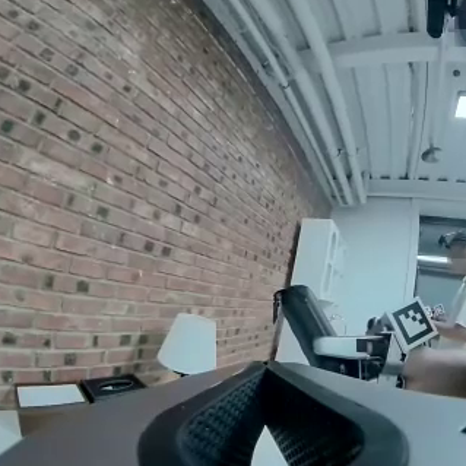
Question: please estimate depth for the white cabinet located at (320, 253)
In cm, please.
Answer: 175.5 cm

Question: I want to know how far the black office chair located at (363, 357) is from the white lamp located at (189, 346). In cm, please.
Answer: 60.6 cm

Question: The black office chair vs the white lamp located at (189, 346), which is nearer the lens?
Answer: the black office chair

